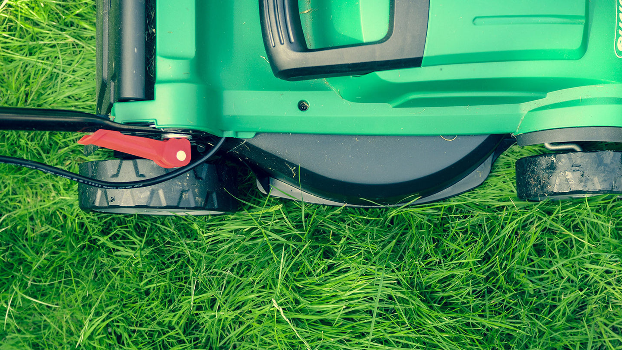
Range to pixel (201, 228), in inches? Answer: 25.1
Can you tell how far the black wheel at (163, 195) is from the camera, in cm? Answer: 54.6
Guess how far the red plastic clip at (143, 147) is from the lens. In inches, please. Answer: 19.4
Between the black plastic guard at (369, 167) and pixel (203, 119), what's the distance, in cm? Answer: 17.6
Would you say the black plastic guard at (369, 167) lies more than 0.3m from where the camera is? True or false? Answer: true
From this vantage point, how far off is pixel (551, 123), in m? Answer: 0.527
